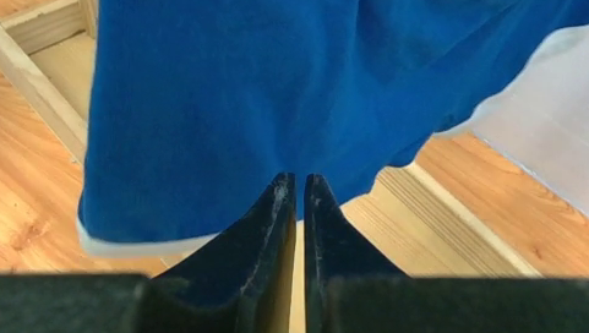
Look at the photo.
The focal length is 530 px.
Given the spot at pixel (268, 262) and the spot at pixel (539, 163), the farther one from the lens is the spot at pixel (539, 163).
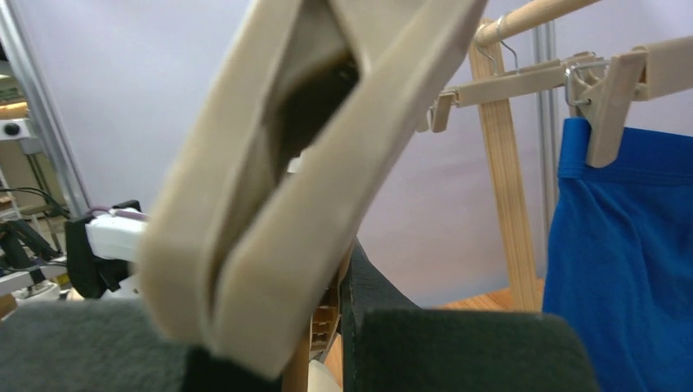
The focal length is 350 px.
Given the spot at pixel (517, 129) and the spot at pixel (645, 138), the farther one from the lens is the spot at pixel (517, 129).
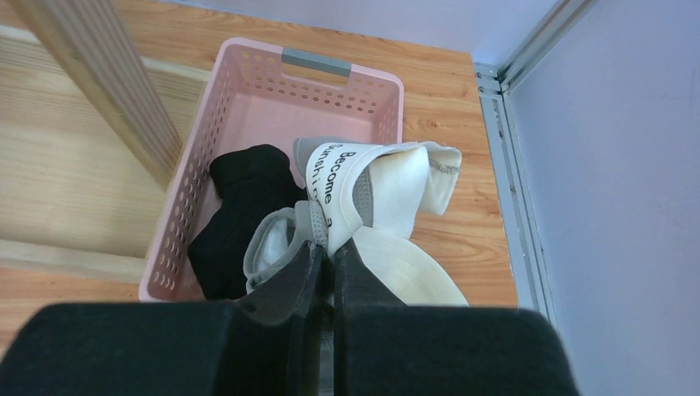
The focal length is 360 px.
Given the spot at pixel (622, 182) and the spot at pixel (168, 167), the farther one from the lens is the spot at pixel (622, 182).
